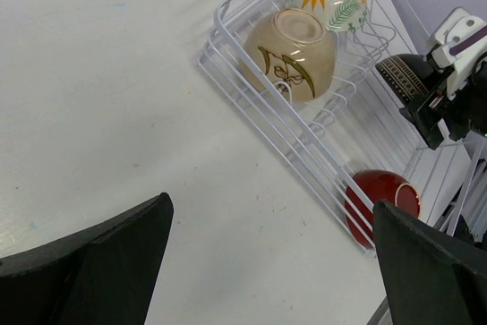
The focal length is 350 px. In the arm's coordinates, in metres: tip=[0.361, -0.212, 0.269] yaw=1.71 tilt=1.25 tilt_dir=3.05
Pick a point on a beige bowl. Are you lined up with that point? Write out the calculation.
Beige bowl: at (289, 45)
Going straight down, the gripper lands at: (137, 241)
Error right in the image: about 0.103 m
Error up in the image: about 0.204 m
Image right, in the arm's axes = (cos(yaw), sin(yaw)) = (cos(1.71), sin(1.71)) = (-0.139, 0.990)
Image up, in the arm's axes = (-sin(yaw), cos(yaw)) = (-0.990, -0.139)
Move = error right * image right + error up * image up = 0.103 * (-0.139, 0.990) + 0.204 * (-0.990, -0.139) = (-0.216, 0.074) m
New position = tip + move = (0.361, -0.212) + (-0.216, 0.074) = (0.145, -0.138) m
Distance to move = sqrt((-0.216)^2 + 0.074^2) = 0.228 m
Lined up (within 0.02 m)? 0.228 >= 0.02, so no
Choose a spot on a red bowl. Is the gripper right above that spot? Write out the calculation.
Red bowl: at (380, 184)
Going straight down, the gripper lands at: (137, 241)
Error right in the image: about 0.286 m
Error up in the image: about 0.086 m
Image right, in the arm's axes = (cos(yaw), sin(yaw)) = (cos(1.71), sin(1.71)) = (-0.139, 0.990)
Image up, in the arm's axes = (-sin(yaw), cos(yaw)) = (-0.990, -0.139)
Move = error right * image right + error up * image up = 0.286 * (-0.139, 0.990) + 0.086 * (-0.990, -0.139) = (-0.125, 0.271) m
New position = tip + move = (0.361, -0.212) + (-0.125, 0.271) = (0.236, 0.059) m
Distance to move = sqrt((-0.125)^2 + 0.271^2) = 0.298 m
Lined up (within 0.02 m)? 0.298 >= 0.02, so no
